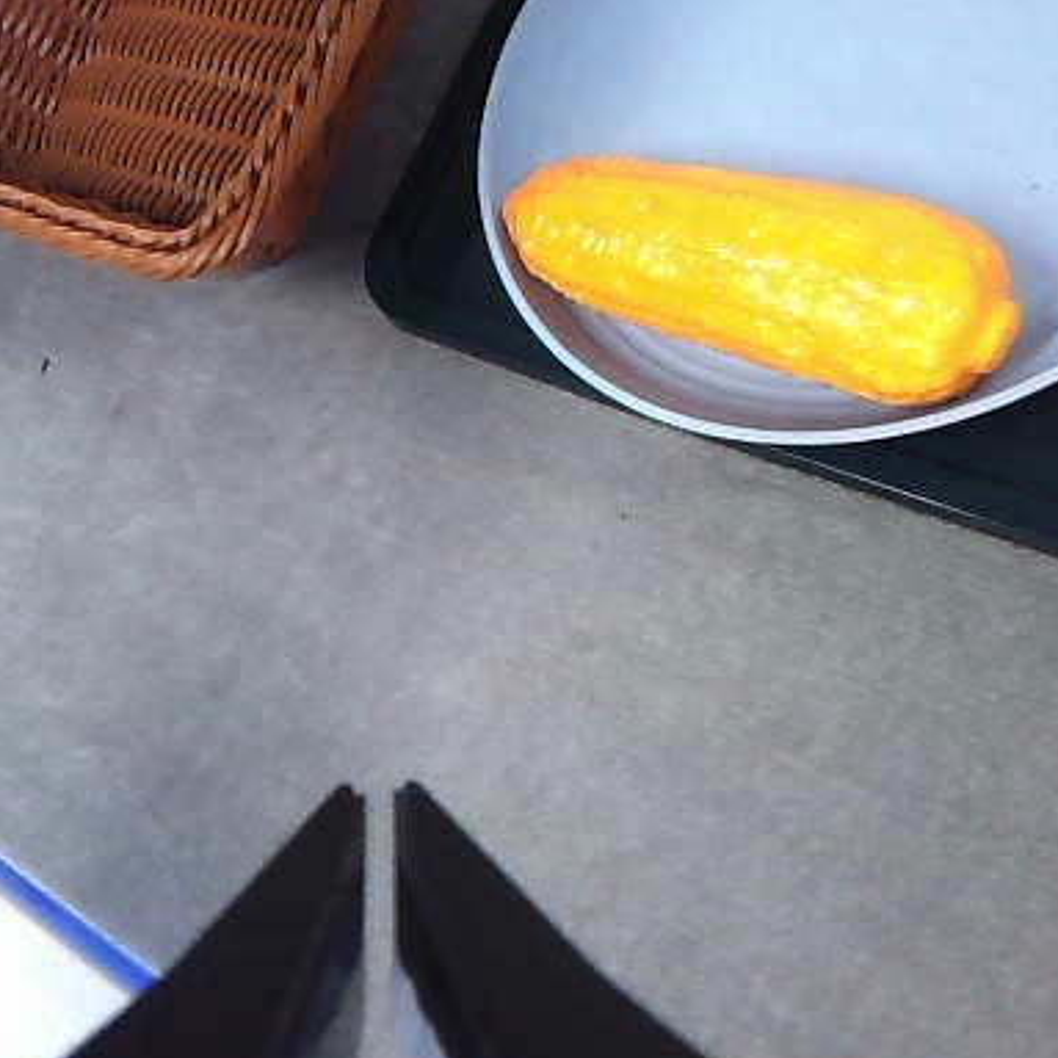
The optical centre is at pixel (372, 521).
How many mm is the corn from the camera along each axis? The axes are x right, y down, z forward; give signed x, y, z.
(113, -53, 287)
